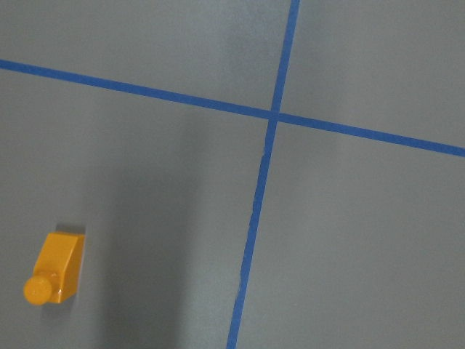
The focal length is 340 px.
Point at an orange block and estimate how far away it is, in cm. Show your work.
Pixel: (52, 283)
Edges: (48, 302), (58, 232)
Span in the image = √((58 - 48)² + (302 - 232)²) = 71 px
Physical span ≈ 6.8 cm
Depth = focal length × physical span / span in the image = 340 × 6.8 / 71 = 32.6 cm
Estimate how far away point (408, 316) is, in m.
0.371
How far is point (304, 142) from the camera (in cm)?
37.7
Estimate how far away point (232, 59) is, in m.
0.378
